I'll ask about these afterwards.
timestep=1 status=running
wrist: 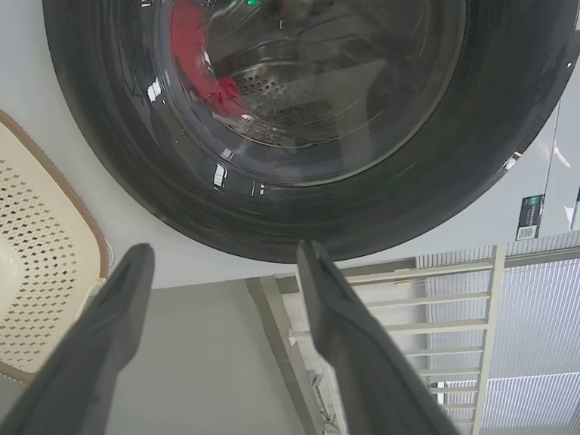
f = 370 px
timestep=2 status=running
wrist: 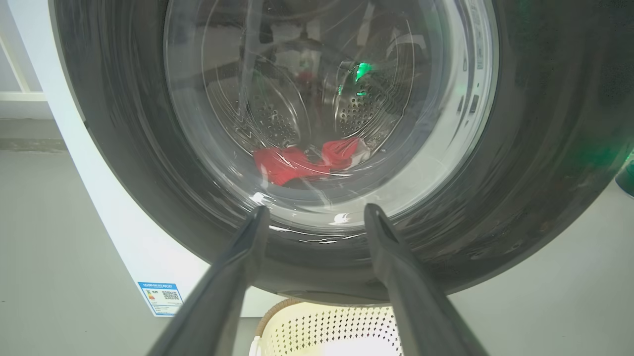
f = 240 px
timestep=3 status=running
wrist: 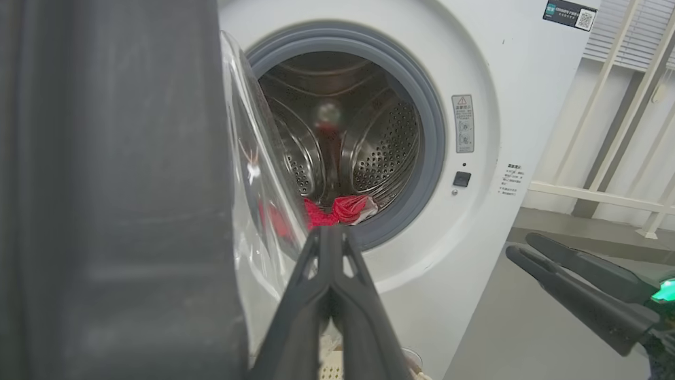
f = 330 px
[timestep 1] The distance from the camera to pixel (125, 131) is 36.7 cm.
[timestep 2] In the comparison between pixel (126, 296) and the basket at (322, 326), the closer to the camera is the basket at (322, 326).
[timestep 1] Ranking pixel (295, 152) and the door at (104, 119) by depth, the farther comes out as pixel (295, 152).
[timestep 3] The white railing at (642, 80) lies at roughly 118.1 cm from the camera.
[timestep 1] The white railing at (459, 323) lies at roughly 165.6 cm from the camera.
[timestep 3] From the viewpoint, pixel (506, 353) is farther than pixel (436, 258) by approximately 27.3 cm.
